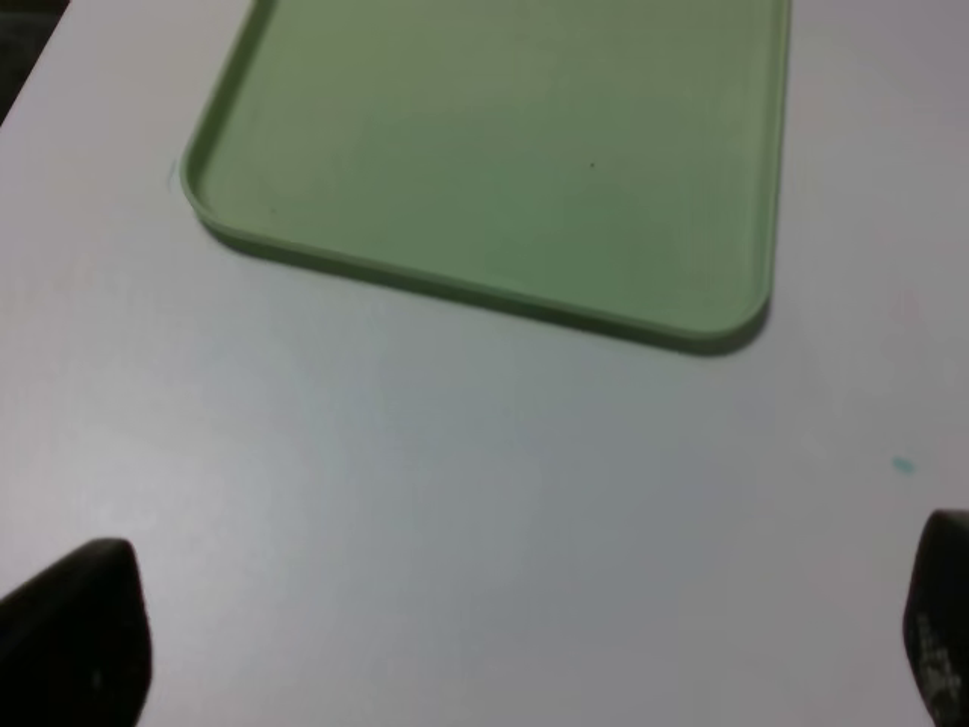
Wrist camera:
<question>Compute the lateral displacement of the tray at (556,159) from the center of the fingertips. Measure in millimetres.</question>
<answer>right 30 millimetres</answer>
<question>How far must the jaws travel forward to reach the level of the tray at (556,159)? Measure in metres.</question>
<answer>0.356 metres</answer>
